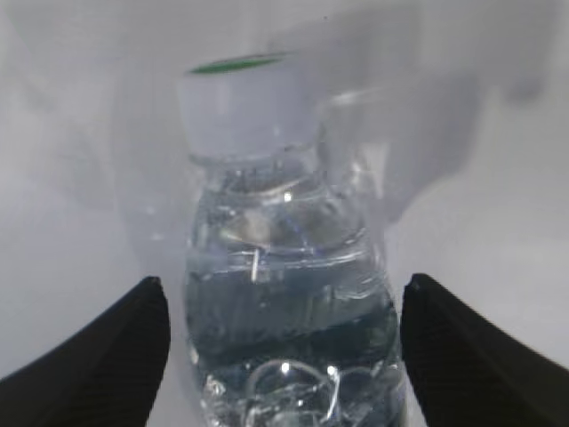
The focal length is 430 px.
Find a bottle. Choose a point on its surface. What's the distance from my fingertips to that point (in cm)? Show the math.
Where the fingertips would meet: at (282, 288), depth ≈ 12.1 cm
Bottle: at (291, 316), depth ≈ 14.2 cm
Ahead = object depth − fingertip depth = 14.2 − 12.1 = 2.1 cm
Right of the fingertips ≈ 0.3 cm
Down from the fingertips ≈ 1.3 cm
Total distance = √(ahead² + right² + down²) = √(2.1² + 0.3² + 1.3²) = 2.5 cm
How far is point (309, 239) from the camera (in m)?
0.142
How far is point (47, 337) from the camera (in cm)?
16.8
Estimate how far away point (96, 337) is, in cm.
8.6
